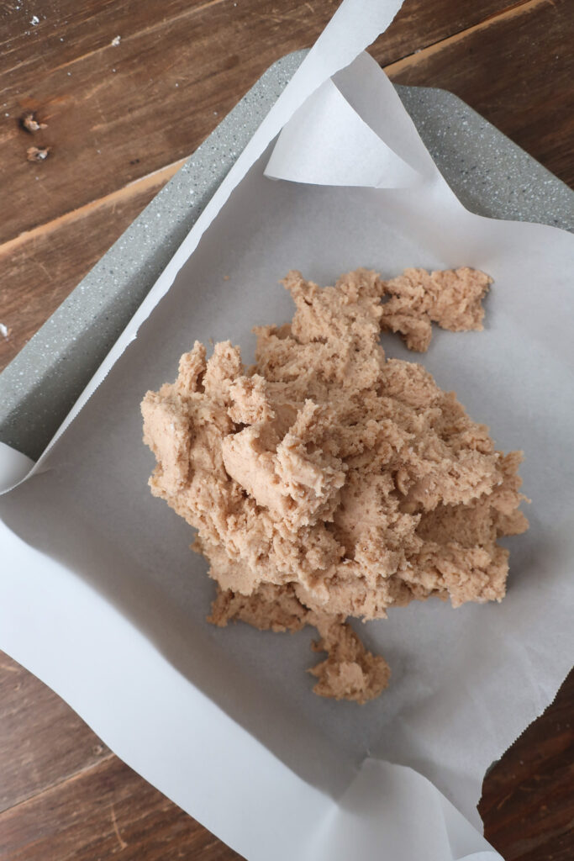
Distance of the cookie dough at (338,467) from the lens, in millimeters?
339mm
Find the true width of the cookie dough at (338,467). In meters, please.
0.162m
